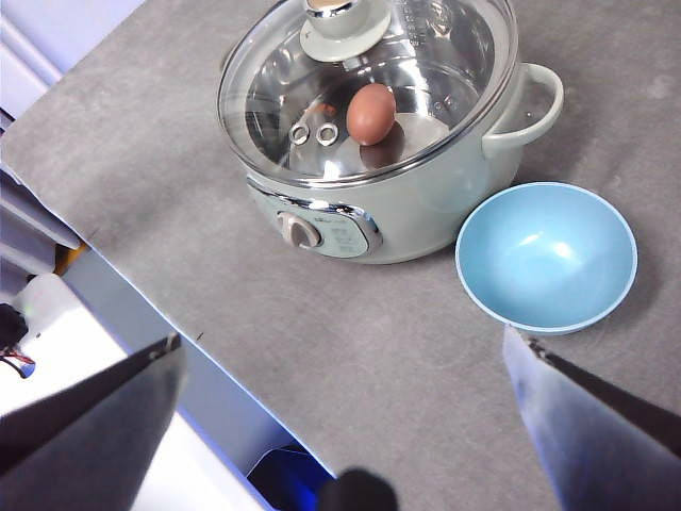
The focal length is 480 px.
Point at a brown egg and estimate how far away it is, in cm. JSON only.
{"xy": [369, 119], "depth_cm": 41.5}
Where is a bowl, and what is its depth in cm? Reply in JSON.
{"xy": [547, 258], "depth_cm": 38.4}
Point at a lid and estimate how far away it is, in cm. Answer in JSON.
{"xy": [443, 53], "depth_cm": 43.0}
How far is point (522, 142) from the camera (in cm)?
31.9
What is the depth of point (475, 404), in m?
0.36
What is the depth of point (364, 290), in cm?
42.9
